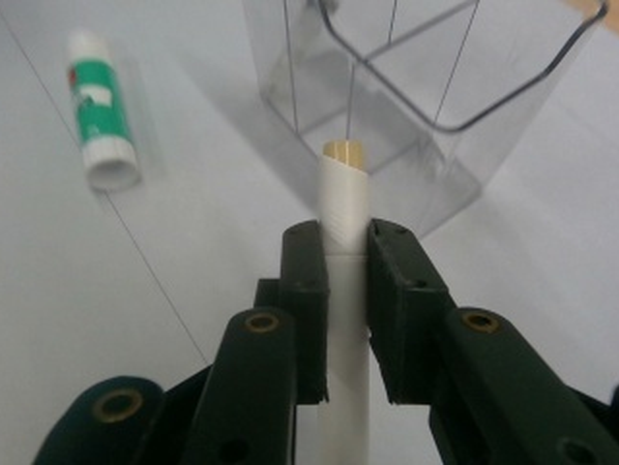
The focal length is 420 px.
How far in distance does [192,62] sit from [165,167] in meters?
0.077

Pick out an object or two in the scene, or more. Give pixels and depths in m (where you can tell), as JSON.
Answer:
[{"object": "clear plastic divided container", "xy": [411, 107]}, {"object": "thin white stick", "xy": [343, 208], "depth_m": 0.093}]

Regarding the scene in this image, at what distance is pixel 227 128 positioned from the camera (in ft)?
0.763

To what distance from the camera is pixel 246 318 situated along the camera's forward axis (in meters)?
0.071

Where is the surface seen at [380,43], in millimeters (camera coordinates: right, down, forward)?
(36, -96, 213)

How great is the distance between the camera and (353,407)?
3.50 inches

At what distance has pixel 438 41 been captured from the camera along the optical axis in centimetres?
16.1

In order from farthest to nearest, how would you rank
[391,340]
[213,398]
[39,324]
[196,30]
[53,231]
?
[196,30] > [53,231] > [39,324] > [391,340] > [213,398]

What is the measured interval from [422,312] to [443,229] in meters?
0.137

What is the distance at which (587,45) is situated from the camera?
254mm

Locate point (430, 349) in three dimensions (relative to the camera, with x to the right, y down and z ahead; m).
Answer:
(0.022, 0.021, 0.075)

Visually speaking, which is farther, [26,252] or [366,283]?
[26,252]

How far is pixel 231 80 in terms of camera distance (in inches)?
9.78

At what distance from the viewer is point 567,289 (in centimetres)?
18.8

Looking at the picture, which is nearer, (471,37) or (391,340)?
(391,340)

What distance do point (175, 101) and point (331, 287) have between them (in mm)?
192

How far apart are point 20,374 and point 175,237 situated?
8.7cm

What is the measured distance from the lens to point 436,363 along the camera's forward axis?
7.5 cm
